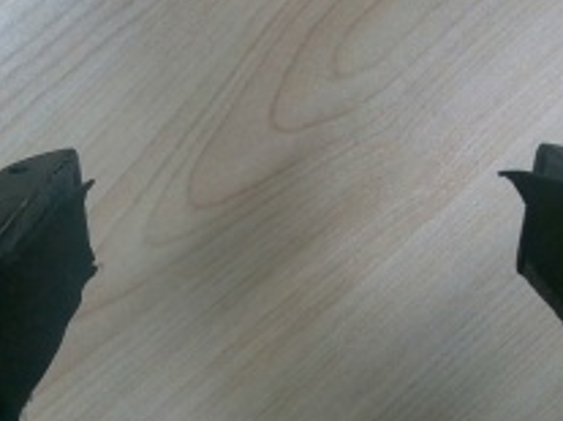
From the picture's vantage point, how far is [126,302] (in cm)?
15.7

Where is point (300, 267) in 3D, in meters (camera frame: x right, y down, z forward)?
(0.005, 0.015, 0.161)

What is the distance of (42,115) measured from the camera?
0.151 m

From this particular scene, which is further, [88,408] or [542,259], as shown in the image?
[88,408]

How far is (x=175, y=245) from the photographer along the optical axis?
15.7 cm

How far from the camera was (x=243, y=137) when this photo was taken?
0.157 metres

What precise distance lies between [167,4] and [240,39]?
0.83 inches

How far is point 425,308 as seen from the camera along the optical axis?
16.6 cm

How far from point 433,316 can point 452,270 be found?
0.046 feet

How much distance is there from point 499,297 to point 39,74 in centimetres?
13.8

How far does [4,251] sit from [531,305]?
5.66 inches

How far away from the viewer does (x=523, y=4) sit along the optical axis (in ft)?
0.530

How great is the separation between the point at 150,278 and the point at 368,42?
86 millimetres

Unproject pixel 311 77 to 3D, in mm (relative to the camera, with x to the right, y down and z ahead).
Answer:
(8, -36, 157)

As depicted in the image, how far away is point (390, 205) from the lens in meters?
0.162

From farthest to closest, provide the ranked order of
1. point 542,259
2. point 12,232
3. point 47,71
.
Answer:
point 47,71, point 542,259, point 12,232

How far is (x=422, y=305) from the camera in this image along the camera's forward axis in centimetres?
16.6

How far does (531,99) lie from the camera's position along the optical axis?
16.4 cm

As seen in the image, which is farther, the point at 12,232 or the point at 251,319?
the point at 251,319

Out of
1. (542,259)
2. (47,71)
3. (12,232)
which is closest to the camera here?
(12,232)

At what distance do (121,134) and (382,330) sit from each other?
0.088 m

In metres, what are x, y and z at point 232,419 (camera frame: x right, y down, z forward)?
(-0.014, 0.057, 0.163)

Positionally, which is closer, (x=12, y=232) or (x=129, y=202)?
(x=12, y=232)
